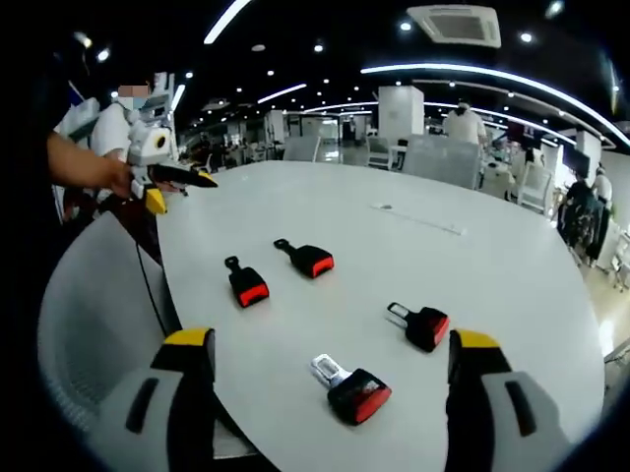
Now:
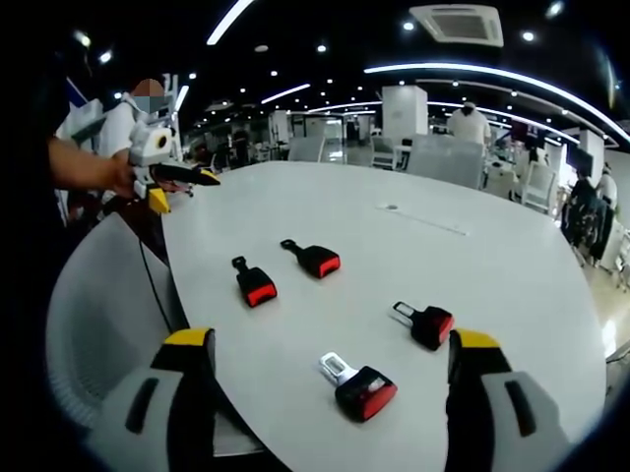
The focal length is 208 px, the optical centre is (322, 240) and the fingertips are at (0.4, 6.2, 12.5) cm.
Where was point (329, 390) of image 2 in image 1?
[322, 393]
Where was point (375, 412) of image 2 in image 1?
[369, 415]
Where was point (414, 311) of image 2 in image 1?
[409, 312]
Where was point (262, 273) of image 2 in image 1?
[254, 273]
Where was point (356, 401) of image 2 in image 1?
[349, 404]
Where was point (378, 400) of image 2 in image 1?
[372, 403]
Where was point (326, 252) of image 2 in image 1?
[319, 251]
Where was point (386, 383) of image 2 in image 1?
[380, 386]
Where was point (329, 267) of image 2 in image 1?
[322, 267]
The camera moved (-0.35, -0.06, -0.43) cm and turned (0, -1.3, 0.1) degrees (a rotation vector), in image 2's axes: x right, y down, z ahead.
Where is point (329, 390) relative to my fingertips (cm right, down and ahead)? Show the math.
Match in image 1: (322, 393)
Lens distortion: too large to triangulate
Depth by eye ≈ 18.0 cm
Right of the camera ≈ 0.7 cm
Down from the camera ≈ 16.1 cm
From the fingertips = (right, down, depth) - fingertips = (0.7, 16.1, 18.0) - (0.4, 6.2, 12.5) = (0.3, 9.9, 5.5) cm
Between the fingers? no
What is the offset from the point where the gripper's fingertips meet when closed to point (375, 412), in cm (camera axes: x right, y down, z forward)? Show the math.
Match in image 1: (369, 415)
Lens distortion: too large to triangulate
Depth by eye ≈ 14.1 cm
Right of the camera ≈ 5.0 cm
Down from the camera ≈ 16.2 cm
From the fingertips = (right, down, depth) - fingertips = (5.0, 16.2, 14.1) - (0.4, 6.2, 12.5) = (4.6, 10.0, 1.6) cm
Between the fingers? no
